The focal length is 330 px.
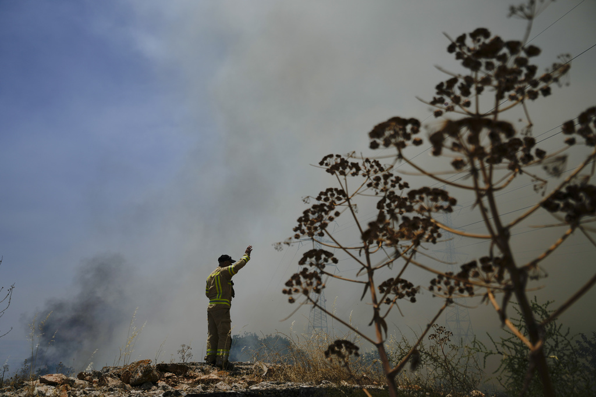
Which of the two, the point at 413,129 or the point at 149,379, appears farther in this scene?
the point at 149,379

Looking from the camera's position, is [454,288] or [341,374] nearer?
[454,288]

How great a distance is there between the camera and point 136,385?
586 cm

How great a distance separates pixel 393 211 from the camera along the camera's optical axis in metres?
2.51

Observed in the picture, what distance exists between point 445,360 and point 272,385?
294 cm

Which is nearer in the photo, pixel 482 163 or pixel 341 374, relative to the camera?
pixel 482 163

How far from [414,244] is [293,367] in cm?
566

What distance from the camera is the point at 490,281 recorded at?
173 cm

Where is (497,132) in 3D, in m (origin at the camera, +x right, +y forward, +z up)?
(0.92, 1.50, 0.30)

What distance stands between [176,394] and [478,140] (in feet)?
17.2

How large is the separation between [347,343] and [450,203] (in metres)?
1.22

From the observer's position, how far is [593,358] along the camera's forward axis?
16.8 ft

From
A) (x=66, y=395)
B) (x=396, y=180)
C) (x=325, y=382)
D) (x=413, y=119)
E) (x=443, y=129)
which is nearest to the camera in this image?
(x=443, y=129)

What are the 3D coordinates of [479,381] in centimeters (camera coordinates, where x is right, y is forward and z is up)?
(286, 513, -288)

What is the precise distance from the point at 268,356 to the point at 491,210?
703 centimetres

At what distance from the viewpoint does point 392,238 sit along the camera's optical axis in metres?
2.18

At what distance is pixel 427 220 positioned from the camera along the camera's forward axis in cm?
209

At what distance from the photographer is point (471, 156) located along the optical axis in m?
1.53

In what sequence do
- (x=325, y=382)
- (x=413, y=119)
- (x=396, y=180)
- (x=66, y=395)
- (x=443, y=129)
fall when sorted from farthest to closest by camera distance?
1. (x=325, y=382)
2. (x=66, y=395)
3. (x=396, y=180)
4. (x=413, y=119)
5. (x=443, y=129)

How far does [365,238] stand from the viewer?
2.14 meters

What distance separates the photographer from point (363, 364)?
6.89 metres

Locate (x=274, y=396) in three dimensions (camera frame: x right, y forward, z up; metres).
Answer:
(-0.37, 5.14, -3.14)

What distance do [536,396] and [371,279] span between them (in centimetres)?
319
